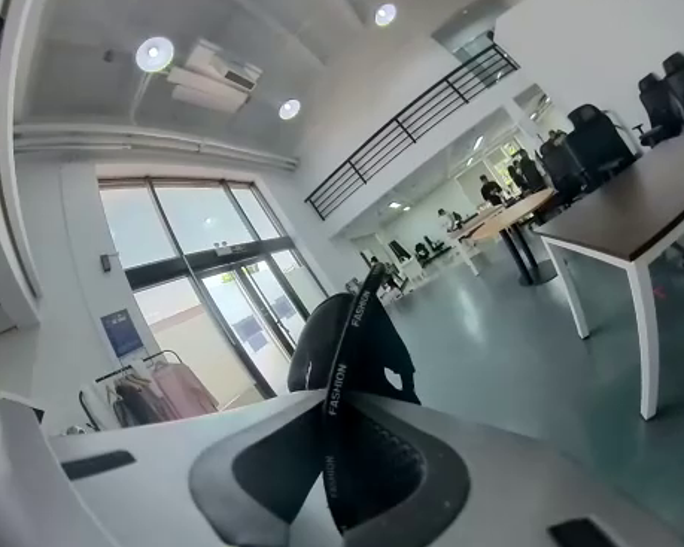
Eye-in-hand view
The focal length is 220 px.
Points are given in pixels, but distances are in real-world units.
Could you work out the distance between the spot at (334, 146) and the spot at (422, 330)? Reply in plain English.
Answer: Measured in 3D, the distance from the spot at (334, 146) to the spot at (422, 330) is 15.6ft.
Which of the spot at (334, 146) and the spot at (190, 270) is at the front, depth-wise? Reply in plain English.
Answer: Between the spot at (190, 270) and the spot at (334, 146), the nearer to the camera turns out to be the spot at (190, 270).
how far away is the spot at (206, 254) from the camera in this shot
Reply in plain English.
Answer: Measured from the camera, the spot at (206, 254) is 10.4ft away.
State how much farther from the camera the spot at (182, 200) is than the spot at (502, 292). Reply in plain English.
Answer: Along the optical axis, the spot at (182, 200) is offset behind the spot at (502, 292) by 3.4ft.
